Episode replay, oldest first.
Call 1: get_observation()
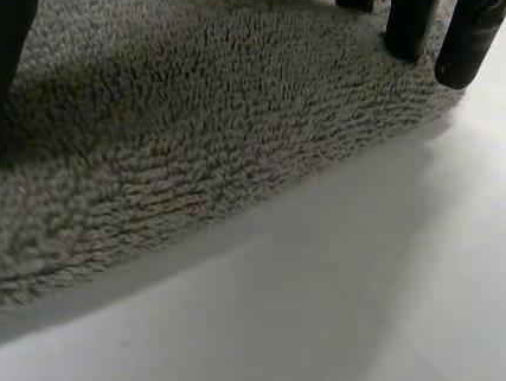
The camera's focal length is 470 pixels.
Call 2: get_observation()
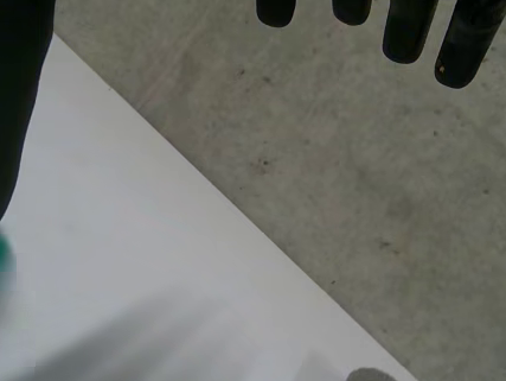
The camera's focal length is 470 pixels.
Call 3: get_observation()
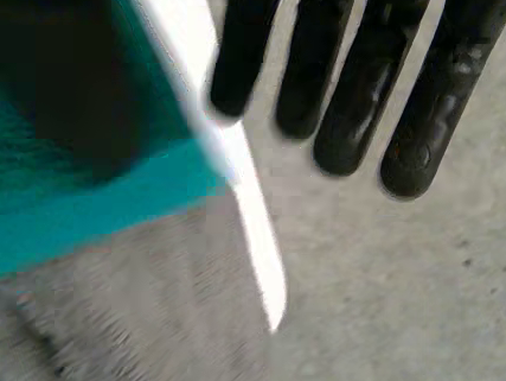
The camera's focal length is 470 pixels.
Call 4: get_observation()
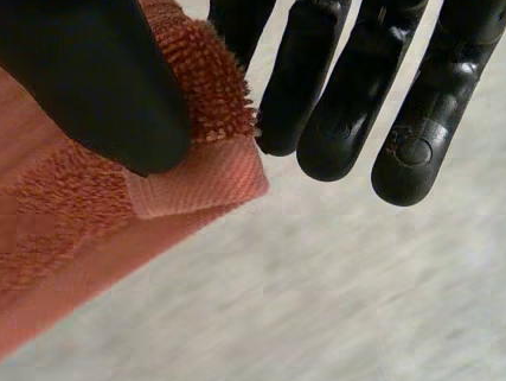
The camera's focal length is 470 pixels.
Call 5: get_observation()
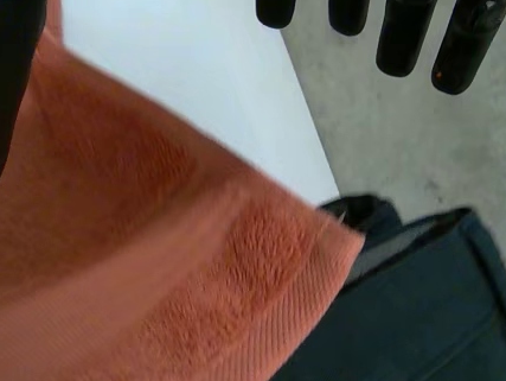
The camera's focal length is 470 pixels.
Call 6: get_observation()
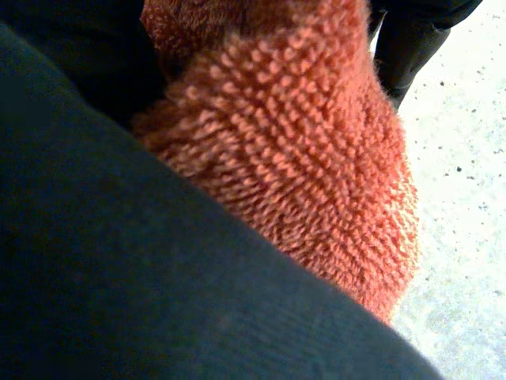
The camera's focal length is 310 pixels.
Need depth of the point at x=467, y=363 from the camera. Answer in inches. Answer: It's 16.9 inches away.
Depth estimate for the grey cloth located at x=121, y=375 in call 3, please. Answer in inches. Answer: Close to 5.7 inches.
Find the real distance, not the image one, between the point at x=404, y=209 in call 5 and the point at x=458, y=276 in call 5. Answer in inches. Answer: Somewhere around 15.2 inches.
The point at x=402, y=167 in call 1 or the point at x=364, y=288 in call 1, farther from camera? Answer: I think the point at x=402, y=167 in call 1.
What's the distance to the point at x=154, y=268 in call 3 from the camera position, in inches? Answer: Maybe 7.9 inches.
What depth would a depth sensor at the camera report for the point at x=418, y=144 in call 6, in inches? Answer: Around 18.3 inches.
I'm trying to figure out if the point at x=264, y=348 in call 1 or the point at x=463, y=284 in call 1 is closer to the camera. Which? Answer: That would be the point at x=264, y=348 in call 1.
